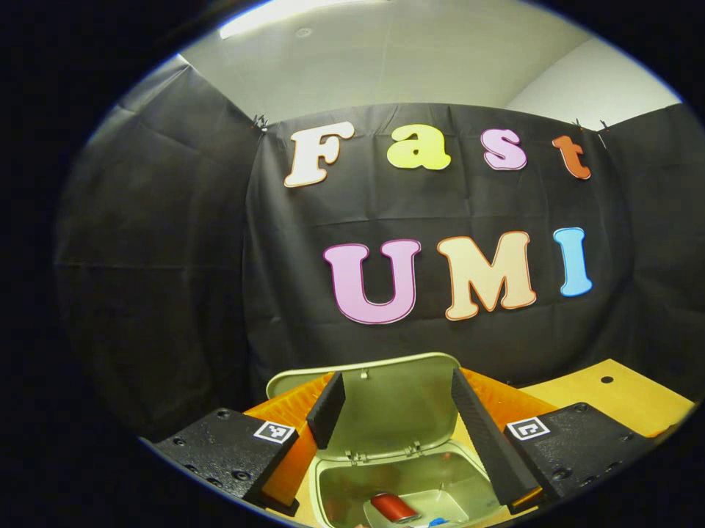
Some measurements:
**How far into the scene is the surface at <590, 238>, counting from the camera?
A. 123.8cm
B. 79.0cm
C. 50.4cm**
C.

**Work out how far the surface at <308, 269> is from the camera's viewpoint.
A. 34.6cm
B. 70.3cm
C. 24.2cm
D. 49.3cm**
B.

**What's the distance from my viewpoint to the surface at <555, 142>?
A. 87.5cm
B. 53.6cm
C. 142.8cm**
B.

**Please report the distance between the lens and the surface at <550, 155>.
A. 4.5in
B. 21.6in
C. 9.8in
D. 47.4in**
B.

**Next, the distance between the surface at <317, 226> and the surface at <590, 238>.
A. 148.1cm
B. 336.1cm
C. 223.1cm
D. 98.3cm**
D.

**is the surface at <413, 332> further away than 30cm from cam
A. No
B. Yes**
B.

